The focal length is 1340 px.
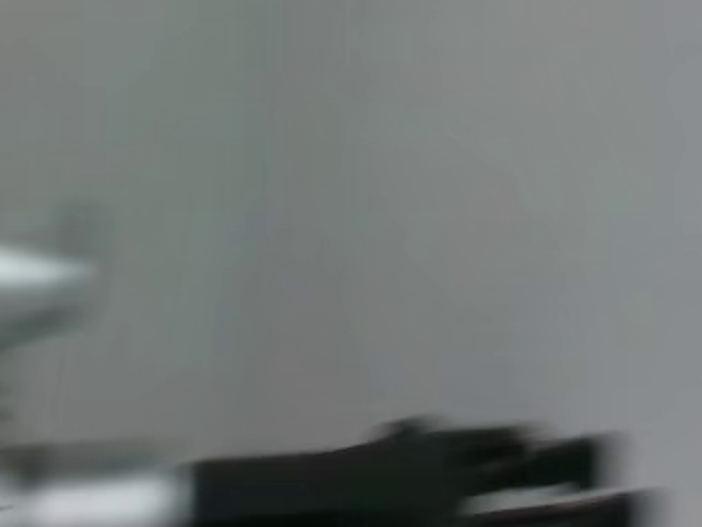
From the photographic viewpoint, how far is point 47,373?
1.22 meters

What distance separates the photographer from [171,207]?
45.99 inches

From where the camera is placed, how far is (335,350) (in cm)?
118.7

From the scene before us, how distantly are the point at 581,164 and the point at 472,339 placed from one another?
18.7 cm

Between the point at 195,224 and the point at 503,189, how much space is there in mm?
349

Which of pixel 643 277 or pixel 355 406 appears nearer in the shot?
pixel 643 277

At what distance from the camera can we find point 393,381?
3.579 ft

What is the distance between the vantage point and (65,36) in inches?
43.85

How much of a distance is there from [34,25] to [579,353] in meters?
0.55

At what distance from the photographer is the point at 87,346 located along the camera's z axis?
47.55 inches

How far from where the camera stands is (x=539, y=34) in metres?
0.87

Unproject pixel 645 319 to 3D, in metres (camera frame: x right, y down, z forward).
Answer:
(0.173, 0.033, 0.786)

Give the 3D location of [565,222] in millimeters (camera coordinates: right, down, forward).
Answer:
(138, -26, 859)

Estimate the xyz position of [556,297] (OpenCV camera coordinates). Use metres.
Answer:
(0.134, 0.022, 0.872)

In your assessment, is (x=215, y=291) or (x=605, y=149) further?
(x=215, y=291)

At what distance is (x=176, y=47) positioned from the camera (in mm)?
1123

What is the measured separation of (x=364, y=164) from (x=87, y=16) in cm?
26.0

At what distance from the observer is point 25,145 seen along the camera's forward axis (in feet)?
3.75

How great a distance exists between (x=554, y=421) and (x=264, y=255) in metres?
0.40

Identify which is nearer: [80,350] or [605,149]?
[605,149]

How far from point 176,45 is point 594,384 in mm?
488
